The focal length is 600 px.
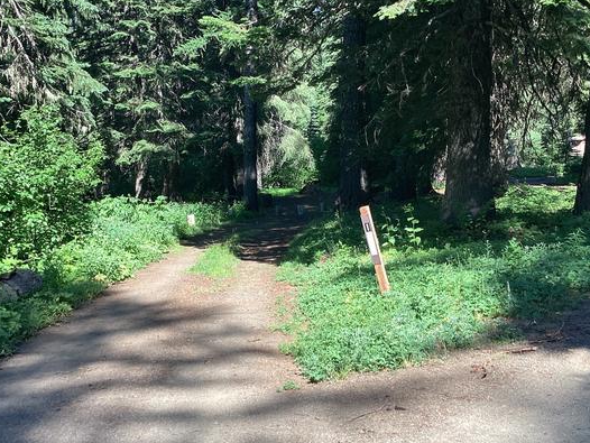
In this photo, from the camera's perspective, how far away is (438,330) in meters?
6.30

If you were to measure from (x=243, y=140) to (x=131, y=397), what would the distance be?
26046 millimetres

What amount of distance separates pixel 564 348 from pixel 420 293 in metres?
2.10

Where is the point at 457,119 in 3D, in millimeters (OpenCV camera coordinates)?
(3315, -2085, 12296)

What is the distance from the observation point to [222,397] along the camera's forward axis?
564cm

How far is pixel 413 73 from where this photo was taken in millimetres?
13917

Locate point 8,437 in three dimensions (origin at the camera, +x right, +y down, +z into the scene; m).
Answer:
(-2.33, 1.76, 4.80)

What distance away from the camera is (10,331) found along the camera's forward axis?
7680 millimetres

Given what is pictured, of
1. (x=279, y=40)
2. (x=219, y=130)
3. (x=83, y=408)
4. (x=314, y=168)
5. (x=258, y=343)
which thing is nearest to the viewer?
(x=83, y=408)

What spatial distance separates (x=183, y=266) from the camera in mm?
14557

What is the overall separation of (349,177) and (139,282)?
28.7 feet

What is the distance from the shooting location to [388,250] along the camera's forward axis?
39.2 feet

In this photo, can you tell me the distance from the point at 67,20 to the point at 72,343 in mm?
16814

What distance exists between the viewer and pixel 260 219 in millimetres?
28970

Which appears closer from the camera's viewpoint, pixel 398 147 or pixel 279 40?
pixel 279 40

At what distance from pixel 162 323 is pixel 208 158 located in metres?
25.6

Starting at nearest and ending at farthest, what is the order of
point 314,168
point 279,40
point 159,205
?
point 279,40 → point 159,205 → point 314,168

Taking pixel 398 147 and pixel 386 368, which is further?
pixel 398 147

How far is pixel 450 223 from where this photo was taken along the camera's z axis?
40.3ft

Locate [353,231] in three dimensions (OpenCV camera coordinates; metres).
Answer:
(1.46, 0.25, 14.78)

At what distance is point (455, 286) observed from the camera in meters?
7.52

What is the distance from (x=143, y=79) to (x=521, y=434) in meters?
27.3

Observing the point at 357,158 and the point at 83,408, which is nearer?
the point at 83,408
